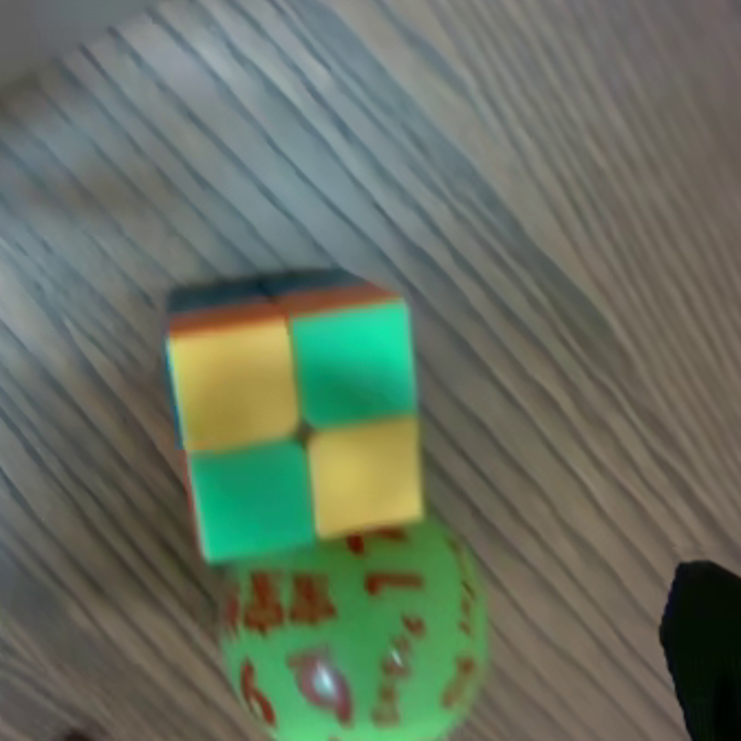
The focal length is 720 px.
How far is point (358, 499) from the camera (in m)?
0.154
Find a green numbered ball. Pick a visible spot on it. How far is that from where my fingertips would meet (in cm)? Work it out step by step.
Where the fingertips would meet: pixel (312, 603), depth ≈ 9.5 cm
Green numbered ball: pixel (356, 611), depth ≈ 14.9 cm
Ahead = object depth - fingertip depth = 14.9 - 9.5 = 5.4 cm
Right of the fingertips ≈ 0.9 cm
Down from the fingertips ≈ 2.1 cm
Total distance = sqrt(ahead^2 + right^2 + down^2) = sqrt(5.4^2 + 0.9^2 + 2.1^2) = 5.9 cm
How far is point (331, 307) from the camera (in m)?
0.147
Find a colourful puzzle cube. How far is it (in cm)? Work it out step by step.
Position in the image: (287, 342)
Opposite edges: (180, 429), (415, 391)
Size in pixels = sqrt((415 - 180)^2 + (429 - 391)^2) = 238 px
Actual size ≈ 4.9 cm
Distance from the camera = focal length * actual size / size in pixels = 720 * 4.9 / 238 = 14.8 cm
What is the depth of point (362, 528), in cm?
15.8
